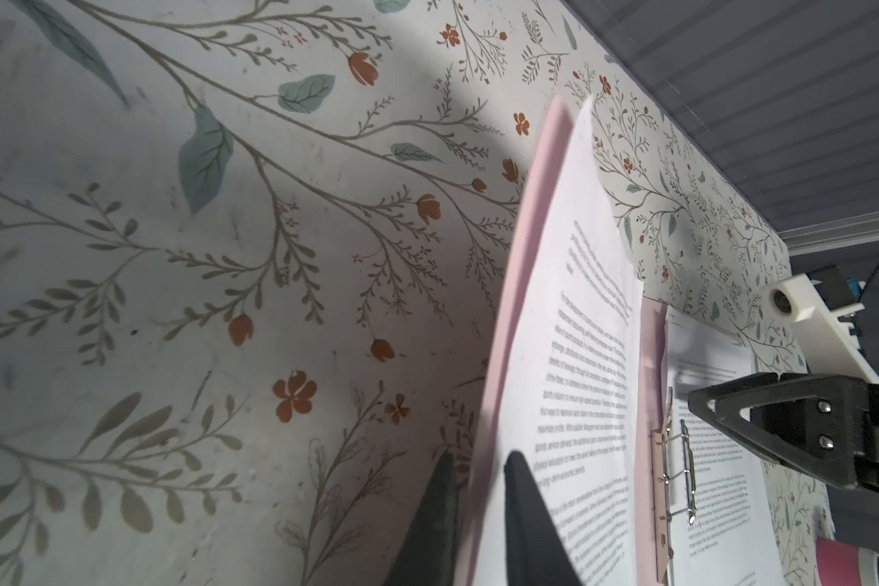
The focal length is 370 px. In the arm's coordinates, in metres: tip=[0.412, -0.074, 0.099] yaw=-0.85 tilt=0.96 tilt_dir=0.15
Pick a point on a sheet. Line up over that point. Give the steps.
Sheet: at (726, 553)
Where the gripper would land: (476, 476)
Offset right in the image ≈ 0.338 m
Offset up in the image ≈ -0.113 m
Image right, in the arm's axes = (cos(yaw), sin(yaw)) = (cos(-0.85), sin(-0.85)) = (0.660, -0.751)
Image up, in the arm's axes = (-sin(yaw), cos(yaw)) = (0.751, 0.660)
Move = offset right × image right + offset up × image up = 0.338 × (0.660, -0.751) + (-0.113) × (0.751, 0.660) = (0.138, -0.328) m
New position = tip + move = (0.412, -0.074) + (0.138, -0.328) = (0.550, -0.402) m
Length of the move = √(0.138² + (-0.328)²) = 0.356 m
Already lined up (within 0.02 m)? 0.356 ≥ 0.02, so no
